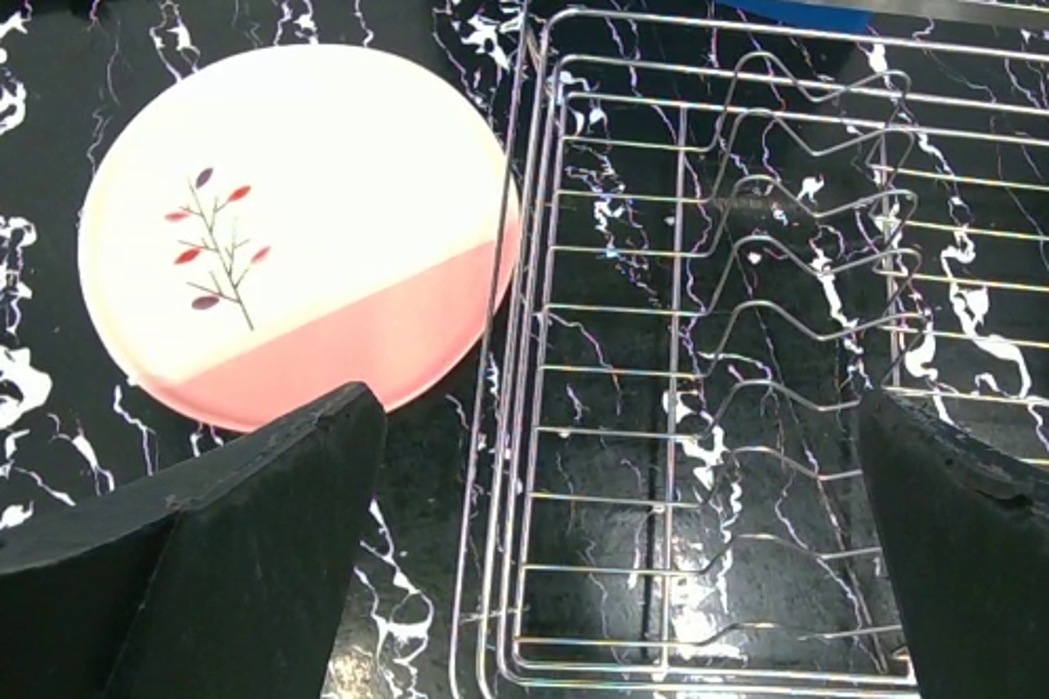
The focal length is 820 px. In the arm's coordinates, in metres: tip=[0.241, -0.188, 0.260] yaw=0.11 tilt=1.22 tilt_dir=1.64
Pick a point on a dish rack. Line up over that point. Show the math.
Dish rack: pixel (782, 220)
Going straight down, the gripper lands at: (566, 532)
Error right in the picture ≈ 0.111 m
Error up in the picture ≈ 0.166 m
Picture right, in the arm's axes = (cos(yaw), sin(yaw)) = (cos(0.11), sin(0.11)) = (0.994, 0.110)
Picture up, in the arm's axes = (-sin(yaw), cos(yaw)) = (-0.110, 0.994)
Move = error right × picture right + error up × picture up = 0.111 × (0.994, 0.110) + 0.166 × (-0.110, 0.994) = (0.092, 0.177) m
Target = tip + move = (0.241, -0.188) + (0.092, 0.177) = (0.333, -0.011) m
Distance to move = √(0.092² + 0.177²) = 0.199 m
Lined up to begin with (within 0.02 m)? 0.199 ≥ 0.02, so no
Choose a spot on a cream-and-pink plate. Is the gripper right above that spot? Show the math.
Cream-and-pink plate: pixel (289, 236)
Going straight down, the gripper lands at: (566, 532)
Error right in the picture ≈ -0.144 m
Error up in the picture ≈ 0.139 m
Picture right, in the arm's axes = (cos(yaw), sin(yaw)) = (cos(0.11), sin(0.11)) = (0.994, 0.110)
Picture up, in the arm's axes = (-sin(yaw), cos(yaw)) = (-0.110, 0.994)
Move = error right × picture right + error up × picture up = -0.144 × (0.994, 0.110) + 0.139 × (-0.110, 0.994) = (-0.158, 0.122) m
Target = tip + move = (0.241, -0.188) + (-0.158, 0.122) = (0.083, -0.066) m
Distance to move = √((-0.158)² + 0.122²) = 0.200 m
Lined up (within 0.02 m)? 0.200 ≥ 0.02, so no
